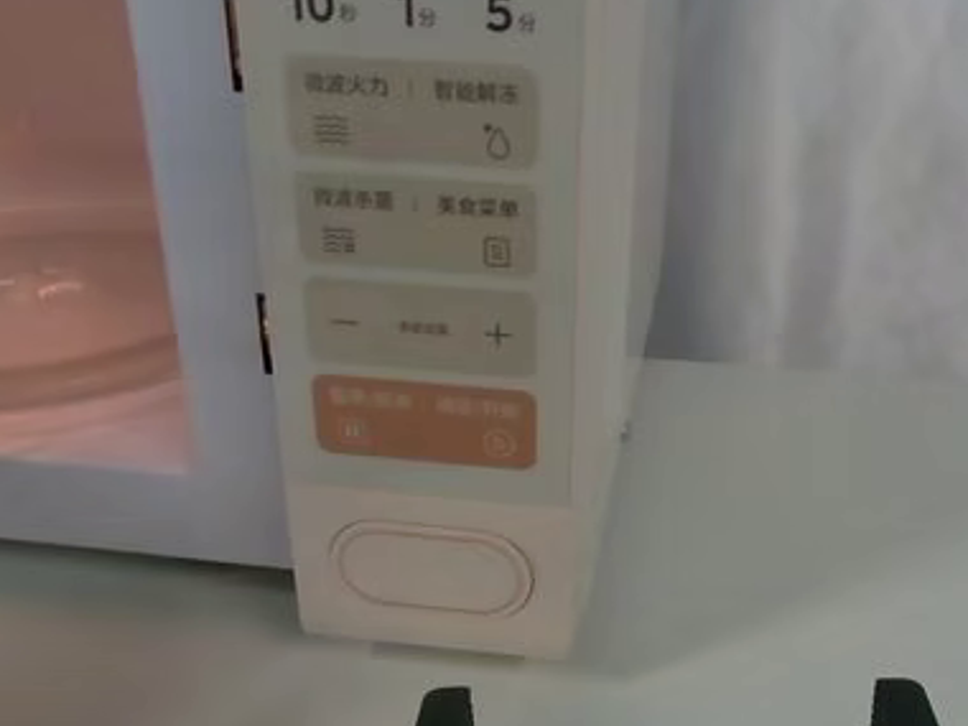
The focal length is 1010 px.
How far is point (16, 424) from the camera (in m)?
0.333
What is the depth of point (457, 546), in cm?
27.5
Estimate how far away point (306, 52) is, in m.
0.223
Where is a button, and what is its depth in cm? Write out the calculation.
Pixel: (431, 574)
Edge pixels: (329, 559), (534, 580)
Size in the image = sqrt((534 - 329)**2 + (580 - 559)**2) = 206 px
Actual size ~ 5.8 cm
Depth = focal length * actual size / size in the image = 1010 * 5.8 / 206 = 28.4 cm
